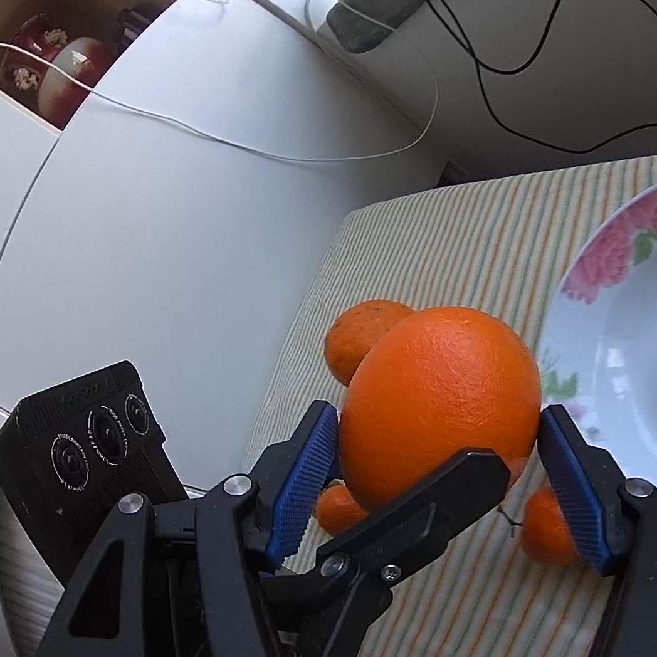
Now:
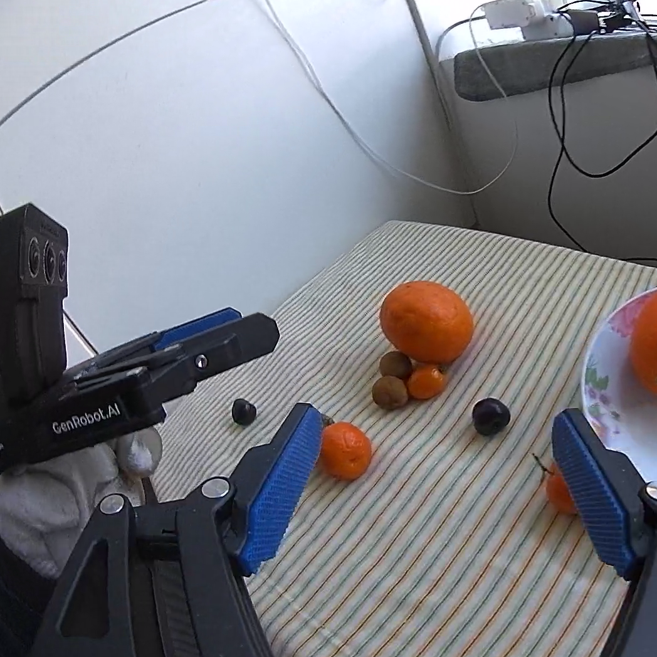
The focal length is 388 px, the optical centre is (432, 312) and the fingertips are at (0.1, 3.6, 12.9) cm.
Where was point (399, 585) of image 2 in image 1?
[420, 634]
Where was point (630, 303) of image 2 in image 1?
[590, 244]
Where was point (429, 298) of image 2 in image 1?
[356, 334]
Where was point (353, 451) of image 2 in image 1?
[343, 511]
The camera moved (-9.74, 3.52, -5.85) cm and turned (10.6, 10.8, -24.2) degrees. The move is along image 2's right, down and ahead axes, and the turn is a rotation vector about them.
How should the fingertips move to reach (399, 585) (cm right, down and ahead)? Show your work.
Match in image 1: (420, 634)
Lens distortion: too large to triangulate
Depth ≈ 17.7 cm
Right of the camera ≈ -1.9 cm
Down from the camera ≈ 15.3 cm
From the fingertips = (right, down, depth) - fingertips = (-1.9, 15.3, 17.7) - (0.1, 3.6, 12.9) = (-2.0, 11.7, 4.8) cm
Between the fingers? no
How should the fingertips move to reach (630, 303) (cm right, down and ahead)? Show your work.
Match in image 1: (590, 244)
Lens distortion: too large to triangulate
Depth ≈ 24.6 cm
Right of the camera ≈ 13.9 cm
Down from the camera ≈ -0.7 cm
From the fingertips = (right, down, depth) - fingertips = (13.9, -0.7, 24.6) - (0.1, 3.6, 12.9) = (13.8, -4.3, 11.7) cm
Between the fingers? no
